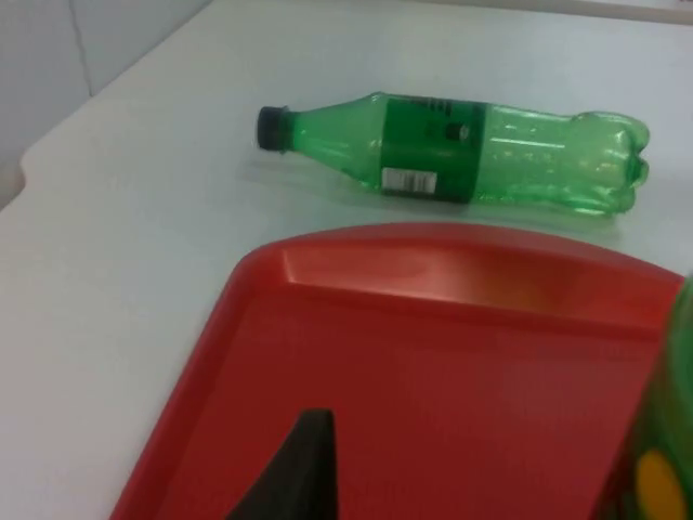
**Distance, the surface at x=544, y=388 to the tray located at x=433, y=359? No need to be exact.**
About 2 inches.

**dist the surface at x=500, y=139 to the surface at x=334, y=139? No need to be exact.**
The distance is about 4 inches.

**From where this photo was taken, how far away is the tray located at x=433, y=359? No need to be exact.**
I'd estimate 12 inches.

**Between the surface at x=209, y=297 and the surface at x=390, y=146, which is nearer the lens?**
The surface at x=209, y=297 is nearer.

